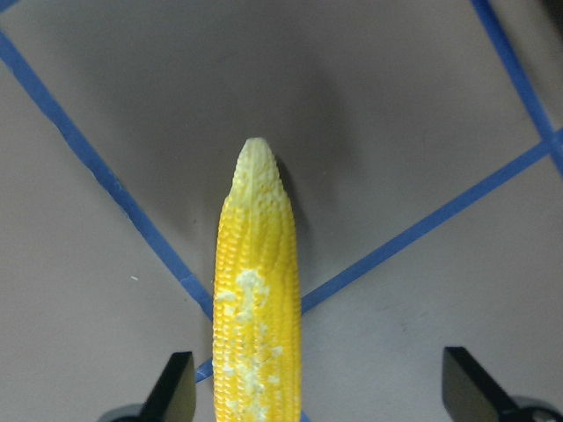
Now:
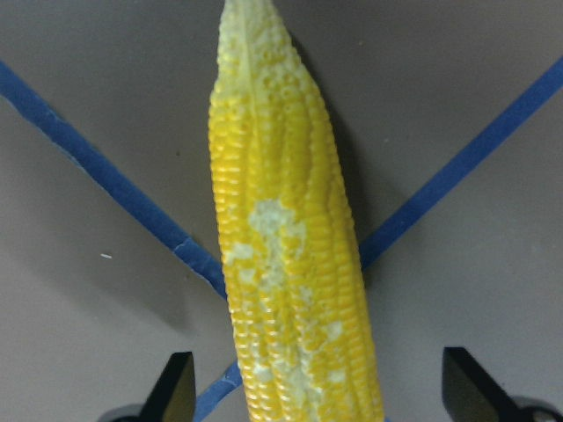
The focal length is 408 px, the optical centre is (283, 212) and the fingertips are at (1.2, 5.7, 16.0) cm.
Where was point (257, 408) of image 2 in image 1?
[221, 392]
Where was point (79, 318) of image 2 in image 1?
[109, 316]
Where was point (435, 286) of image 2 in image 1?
[350, 330]
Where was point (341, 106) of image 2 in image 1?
[306, 209]
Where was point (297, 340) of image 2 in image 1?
[253, 354]
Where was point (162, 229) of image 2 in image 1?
[175, 266]
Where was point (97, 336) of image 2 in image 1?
[118, 329]
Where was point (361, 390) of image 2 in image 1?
[288, 390]
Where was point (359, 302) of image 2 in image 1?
[294, 338]
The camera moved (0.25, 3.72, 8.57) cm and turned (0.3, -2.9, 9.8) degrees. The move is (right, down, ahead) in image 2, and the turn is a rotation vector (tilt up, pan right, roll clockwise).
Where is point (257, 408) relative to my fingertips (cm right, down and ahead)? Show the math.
In image 1: (221, 392)
Lens distortion: small, but there's too little parallax to triangulate reliably
Depth by eye ≈ 14.3 cm
Right of the camera = (x - centre x) · depth / focal length = (257 - 283) · 14.3 / 408 = -0.9 cm
Down from the camera = (y - centre y) · depth / focal length = (408 - 212) · 14.3 / 408 = 6.9 cm
From the fingertips = (right, down, depth) - fingertips = (-0.9, 6.9, 14.3) - (1.2, 5.7, 16.0) = (-2.1, 1.2, -1.7) cm
Between the fingers? maybe
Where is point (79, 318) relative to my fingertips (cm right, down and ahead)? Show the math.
In image 1: (109, 316)
Lens distortion: small
Corrected for the turn = (109, 316) rotated by (-0.3, 2.9, -9.8) degrees = (152, 342)
Parallax in x = 152 - 79 = 73 px
Pixels from centre = 152 - 283 = -131 px
Depth = (focal length · move right - pixels from centre · move ahead) / parallax = (408 · 0.25 - (-131) · 8.57) / 73 = (102 - (-1122.67)) / 73 = 1224.67 / 73 = 16.8 cm
Right of the camera = (x - centre x) · depth / focal length = (79 - 283) · 16.8 / 408 = -8.4 cm
Down from the camera = (y - centre y) · depth / focal length = (318 - 212) · 16.8 / 408 = 4.4 cm
From the fingertips = (right, down, depth) - fingertips = (-8.4, 4.4, 16.8) - (1.2, 5.7, 16.0) = (-9.6, -1.3, 0.8) cm
Between the fingers? no
